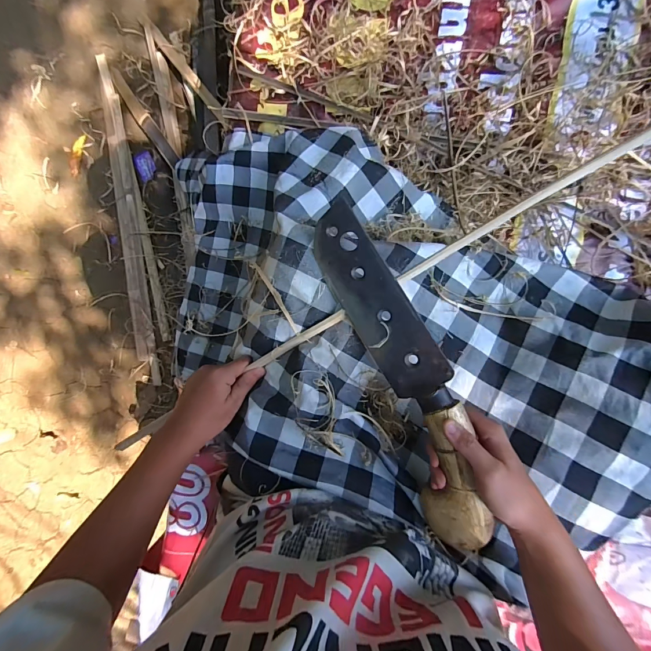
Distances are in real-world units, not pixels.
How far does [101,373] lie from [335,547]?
42.64 inches

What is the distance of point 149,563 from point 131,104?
1138mm

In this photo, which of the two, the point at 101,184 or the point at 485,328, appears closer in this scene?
the point at 485,328

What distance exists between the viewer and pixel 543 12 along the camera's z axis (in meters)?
0.467

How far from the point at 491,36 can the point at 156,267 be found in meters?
0.993

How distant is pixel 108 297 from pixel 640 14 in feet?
4.411

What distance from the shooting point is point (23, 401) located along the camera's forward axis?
3.907ft

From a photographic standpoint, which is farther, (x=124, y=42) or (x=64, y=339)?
(x=64, y=339)

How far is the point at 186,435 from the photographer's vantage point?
377 millimetres

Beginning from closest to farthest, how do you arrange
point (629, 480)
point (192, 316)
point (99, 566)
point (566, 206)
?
point (99, 566) < point (629, 480) < point (566, 206) < point (192, 316)

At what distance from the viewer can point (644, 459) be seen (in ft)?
1.133

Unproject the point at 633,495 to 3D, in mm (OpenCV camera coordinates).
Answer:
(316, 173, 357)

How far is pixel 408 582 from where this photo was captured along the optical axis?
310 mm

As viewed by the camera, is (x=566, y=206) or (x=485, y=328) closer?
(x=485, y=328)

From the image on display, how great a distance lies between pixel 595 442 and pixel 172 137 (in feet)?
3.865

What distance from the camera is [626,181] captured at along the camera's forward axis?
0.481m

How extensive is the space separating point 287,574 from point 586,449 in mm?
321

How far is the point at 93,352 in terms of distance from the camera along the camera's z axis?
1096 mm

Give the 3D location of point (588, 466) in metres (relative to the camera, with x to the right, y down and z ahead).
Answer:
(0.274, 0.145, 0.360)

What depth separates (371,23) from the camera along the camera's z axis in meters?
0.480

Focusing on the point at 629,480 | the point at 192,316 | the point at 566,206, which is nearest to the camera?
the point at 629,480

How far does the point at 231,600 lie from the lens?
0.260 metres

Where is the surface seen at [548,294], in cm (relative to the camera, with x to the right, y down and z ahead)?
(27.9, -4.0, 41.9)
